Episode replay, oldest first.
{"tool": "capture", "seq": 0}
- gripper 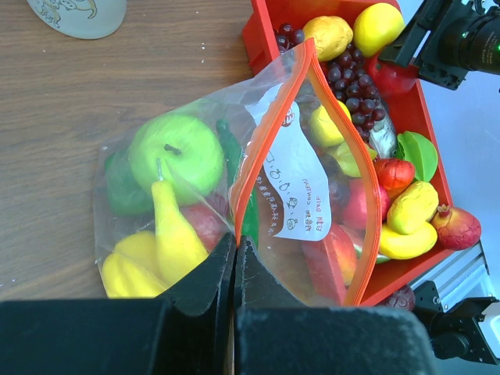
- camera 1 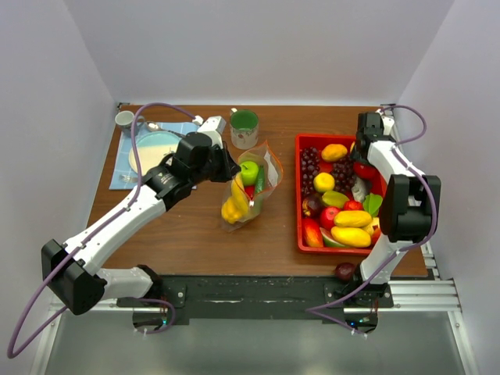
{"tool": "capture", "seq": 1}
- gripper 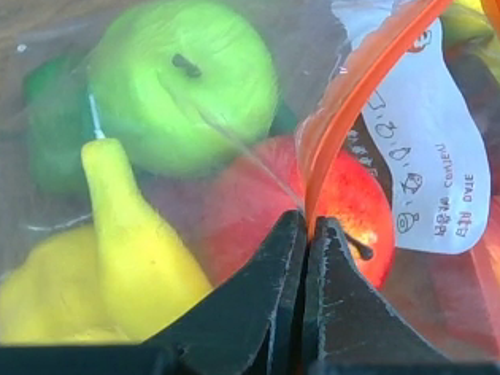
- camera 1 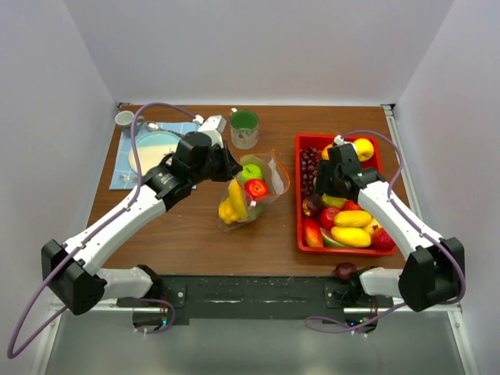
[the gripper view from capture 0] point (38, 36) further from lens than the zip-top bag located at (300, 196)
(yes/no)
Yes
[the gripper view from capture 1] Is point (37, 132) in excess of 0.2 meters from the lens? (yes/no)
Yes
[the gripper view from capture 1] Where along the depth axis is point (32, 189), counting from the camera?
Around 0.329 meters
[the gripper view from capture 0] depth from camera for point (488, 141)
Around 0.602 meters
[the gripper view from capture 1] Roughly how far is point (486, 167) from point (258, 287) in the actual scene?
Around 0.113 meters
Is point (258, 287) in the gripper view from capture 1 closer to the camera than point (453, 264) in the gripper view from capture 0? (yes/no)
Yes
